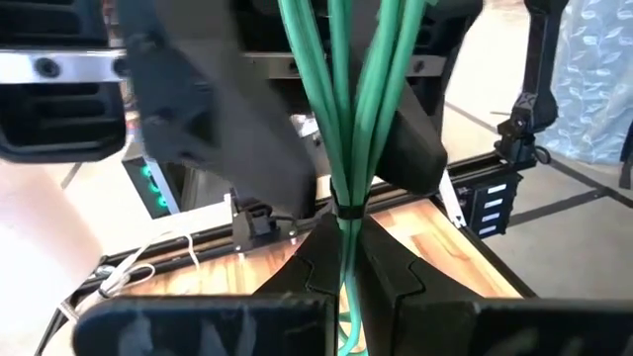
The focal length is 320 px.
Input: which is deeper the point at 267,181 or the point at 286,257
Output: the point at 286,257
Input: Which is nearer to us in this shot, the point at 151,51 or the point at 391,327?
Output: the point at 391,327
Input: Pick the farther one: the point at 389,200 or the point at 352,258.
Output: the point at 389,200
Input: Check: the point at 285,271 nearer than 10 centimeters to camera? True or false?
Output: true
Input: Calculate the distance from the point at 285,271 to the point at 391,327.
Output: 2.4 centimeters
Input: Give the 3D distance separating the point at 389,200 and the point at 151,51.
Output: 65.7 centimeters
